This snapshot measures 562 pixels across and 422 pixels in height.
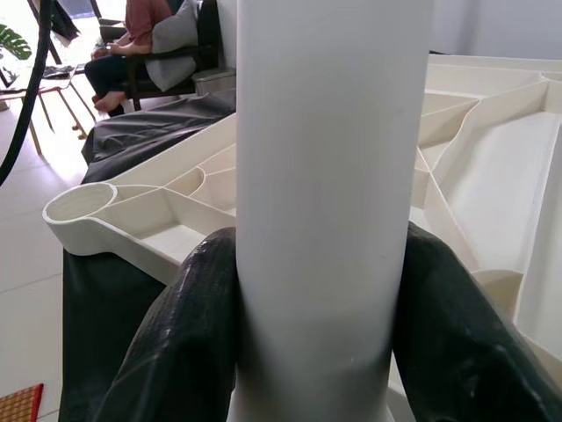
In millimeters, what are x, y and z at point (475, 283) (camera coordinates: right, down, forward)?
(34, 13, 61)

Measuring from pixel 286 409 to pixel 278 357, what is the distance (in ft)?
0.038

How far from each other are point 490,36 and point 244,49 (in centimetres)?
71.4

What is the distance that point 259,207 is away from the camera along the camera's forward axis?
6.2cm

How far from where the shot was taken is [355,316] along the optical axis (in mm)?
63

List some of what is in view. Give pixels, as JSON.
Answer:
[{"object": "person", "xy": [133, 43]}, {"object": "open corner socket", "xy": [79, 206]}]

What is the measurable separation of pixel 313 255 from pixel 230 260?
0.71 inches

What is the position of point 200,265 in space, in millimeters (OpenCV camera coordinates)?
(-15, 11, 67)

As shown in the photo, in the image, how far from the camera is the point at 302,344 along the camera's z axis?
6.5 cm

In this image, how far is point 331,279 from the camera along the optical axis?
6.1 cm

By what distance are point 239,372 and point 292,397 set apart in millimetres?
12

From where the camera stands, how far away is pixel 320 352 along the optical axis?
0.213 ft

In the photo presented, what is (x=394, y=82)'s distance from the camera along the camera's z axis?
0.192 ft

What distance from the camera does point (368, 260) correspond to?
2.42 inches

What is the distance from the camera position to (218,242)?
0.072 metres
